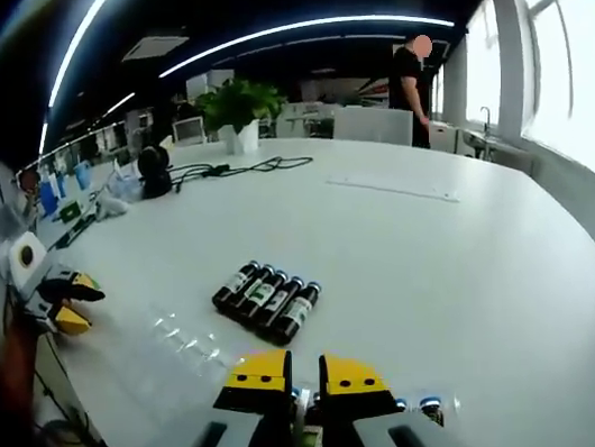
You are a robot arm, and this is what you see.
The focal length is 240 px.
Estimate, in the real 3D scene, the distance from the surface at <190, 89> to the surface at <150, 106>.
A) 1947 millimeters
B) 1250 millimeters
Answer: B) 1250 millimeters
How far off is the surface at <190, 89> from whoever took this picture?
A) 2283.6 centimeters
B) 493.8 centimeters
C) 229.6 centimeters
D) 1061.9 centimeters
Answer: B) 493.8 centimeters
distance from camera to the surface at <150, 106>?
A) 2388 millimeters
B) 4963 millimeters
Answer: B) 4963 millimeters
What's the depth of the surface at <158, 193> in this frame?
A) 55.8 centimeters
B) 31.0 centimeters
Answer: A) 55.8 centimeters
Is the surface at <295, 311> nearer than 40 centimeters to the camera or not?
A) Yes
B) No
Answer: A) Yes
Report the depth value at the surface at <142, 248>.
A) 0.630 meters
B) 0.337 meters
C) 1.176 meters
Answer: B) 0.337 meters
